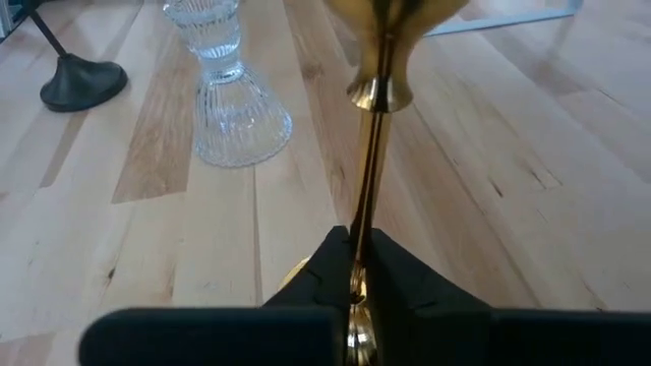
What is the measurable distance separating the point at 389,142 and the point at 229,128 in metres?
0.108

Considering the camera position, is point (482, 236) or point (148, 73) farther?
point (148, 73)

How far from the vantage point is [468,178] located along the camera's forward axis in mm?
197

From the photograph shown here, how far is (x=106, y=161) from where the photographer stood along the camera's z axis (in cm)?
22.8

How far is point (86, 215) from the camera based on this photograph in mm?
197

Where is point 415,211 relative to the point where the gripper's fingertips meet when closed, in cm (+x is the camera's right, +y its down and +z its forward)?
(3.8, -0.4, 7.5)

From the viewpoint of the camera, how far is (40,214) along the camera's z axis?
0.656 ft

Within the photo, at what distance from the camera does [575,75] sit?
0.259 m

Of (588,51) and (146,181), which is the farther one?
(588,51)

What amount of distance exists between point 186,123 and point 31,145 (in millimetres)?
116

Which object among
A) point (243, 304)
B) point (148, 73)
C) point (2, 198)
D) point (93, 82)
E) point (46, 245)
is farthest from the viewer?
point (148, 73)

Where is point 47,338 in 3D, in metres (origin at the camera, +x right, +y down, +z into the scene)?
(-0.128, 0.069, 0.150)

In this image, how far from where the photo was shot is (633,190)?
0.183m

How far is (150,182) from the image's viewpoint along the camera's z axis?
21.2 centimetres

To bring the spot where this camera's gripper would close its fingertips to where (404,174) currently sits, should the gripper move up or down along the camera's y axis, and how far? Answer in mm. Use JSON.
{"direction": "up", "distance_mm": 26}

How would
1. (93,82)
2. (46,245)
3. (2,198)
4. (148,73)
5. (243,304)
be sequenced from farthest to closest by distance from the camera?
(148,73)
(93,82)
(2,198)
(46,245)
(243,304)

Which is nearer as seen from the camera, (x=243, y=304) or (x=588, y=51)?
(x=243, y=304)

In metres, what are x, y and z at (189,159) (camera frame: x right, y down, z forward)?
(-0.094, -0.019, 0.224)

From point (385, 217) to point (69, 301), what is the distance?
0.541ft

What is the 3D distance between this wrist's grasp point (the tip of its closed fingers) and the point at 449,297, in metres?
0.049

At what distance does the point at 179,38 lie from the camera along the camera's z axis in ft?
1.149

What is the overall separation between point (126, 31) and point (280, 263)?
36.2cm

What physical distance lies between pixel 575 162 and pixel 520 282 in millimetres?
97

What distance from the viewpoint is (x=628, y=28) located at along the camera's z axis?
0.300 m

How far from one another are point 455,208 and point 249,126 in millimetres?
143

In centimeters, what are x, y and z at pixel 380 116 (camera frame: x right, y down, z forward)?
(1.2, -1.6, 7.6)

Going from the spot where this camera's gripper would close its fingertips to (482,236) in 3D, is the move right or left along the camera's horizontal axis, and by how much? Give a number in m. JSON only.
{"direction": "right", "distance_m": 0.070}
